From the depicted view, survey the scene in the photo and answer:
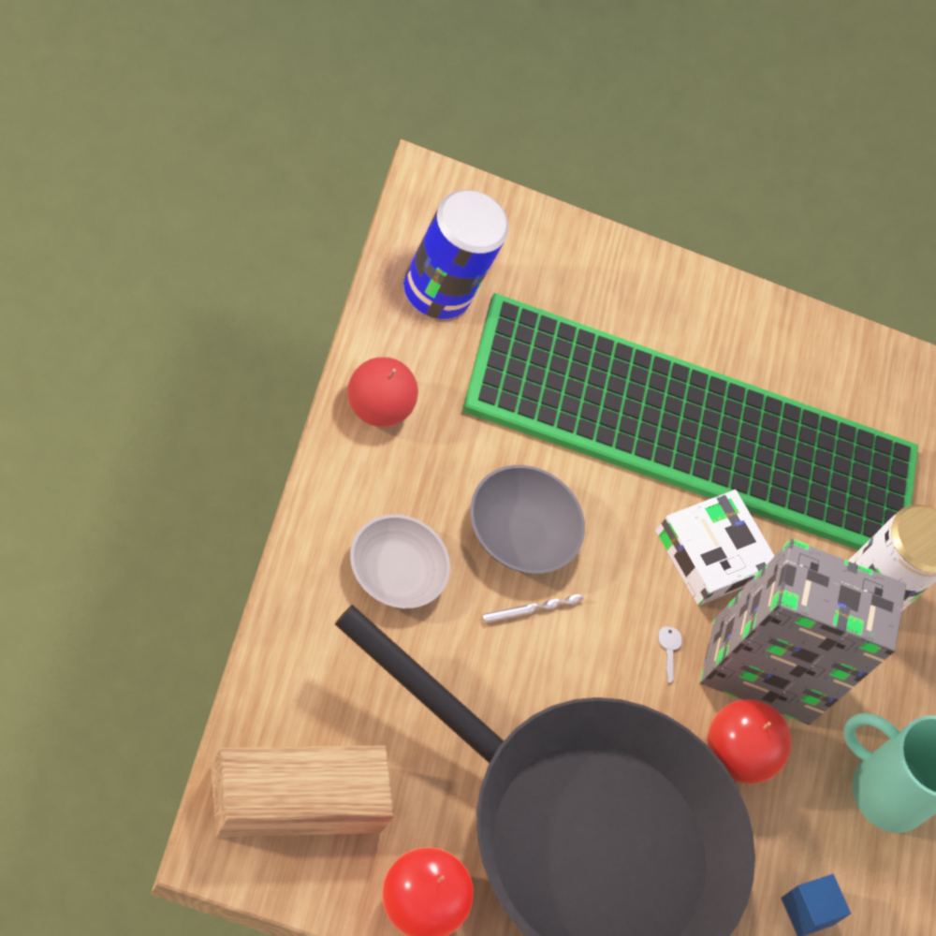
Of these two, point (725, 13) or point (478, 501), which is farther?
point (725, 13)

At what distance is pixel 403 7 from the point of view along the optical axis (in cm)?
304.5

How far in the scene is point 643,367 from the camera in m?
2.04

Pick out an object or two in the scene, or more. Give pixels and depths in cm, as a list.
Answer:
- block [301,791]: 171.9 cm
- box [715,547]: 195.2 cm

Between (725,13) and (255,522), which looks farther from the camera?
(725,13)

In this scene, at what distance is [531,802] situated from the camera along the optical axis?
1.81 m

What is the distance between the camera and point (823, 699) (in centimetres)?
188.5

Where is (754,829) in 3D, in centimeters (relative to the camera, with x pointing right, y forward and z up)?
(24.4, 186.8, -30.8)

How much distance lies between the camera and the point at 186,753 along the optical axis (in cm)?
244.9

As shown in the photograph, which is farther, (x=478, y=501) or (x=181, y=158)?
(x=181, y=158)

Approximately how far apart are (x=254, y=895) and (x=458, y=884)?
161mm

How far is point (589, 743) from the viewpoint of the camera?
1.85 meters

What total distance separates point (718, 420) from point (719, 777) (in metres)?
0.36

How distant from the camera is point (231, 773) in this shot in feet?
5.61

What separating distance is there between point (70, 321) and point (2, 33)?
0.43 metres

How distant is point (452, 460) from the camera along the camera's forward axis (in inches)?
76.82

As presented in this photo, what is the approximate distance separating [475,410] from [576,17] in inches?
51.59

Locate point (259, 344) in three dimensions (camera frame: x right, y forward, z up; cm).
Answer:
(-25.9, 272.4, 15.3)
